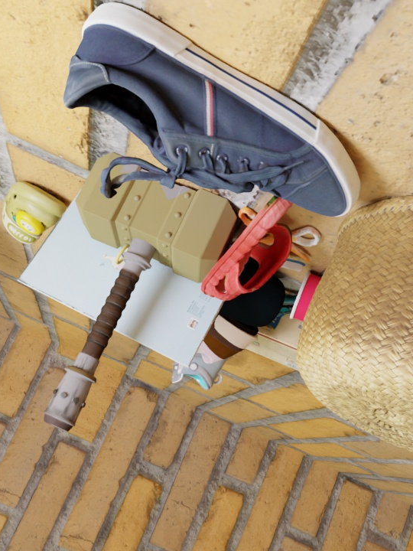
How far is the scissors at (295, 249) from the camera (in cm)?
87.4
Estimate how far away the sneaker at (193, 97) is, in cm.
62.9
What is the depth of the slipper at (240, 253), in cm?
81.3
